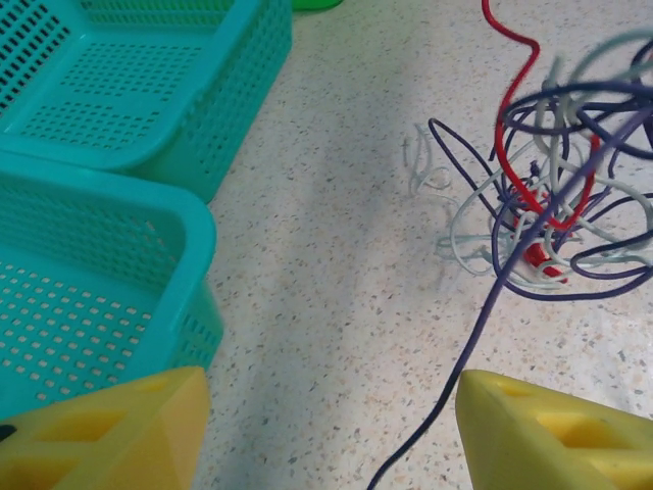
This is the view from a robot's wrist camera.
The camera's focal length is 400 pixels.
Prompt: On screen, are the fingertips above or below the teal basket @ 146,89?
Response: The fingertips appear below the teal basket @ 146,89 in the image.

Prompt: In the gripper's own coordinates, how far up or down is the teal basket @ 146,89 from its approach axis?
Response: It's 3.1 centimeters up in the gripper's frame.

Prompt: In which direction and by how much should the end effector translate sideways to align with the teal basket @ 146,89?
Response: About 19.1 centimeters left, I think.

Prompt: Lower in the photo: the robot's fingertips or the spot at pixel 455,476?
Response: In the photo, the spot at pixel 455,476 appears lower than the robot's fingertips.

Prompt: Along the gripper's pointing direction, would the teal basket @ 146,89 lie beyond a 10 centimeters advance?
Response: Yes

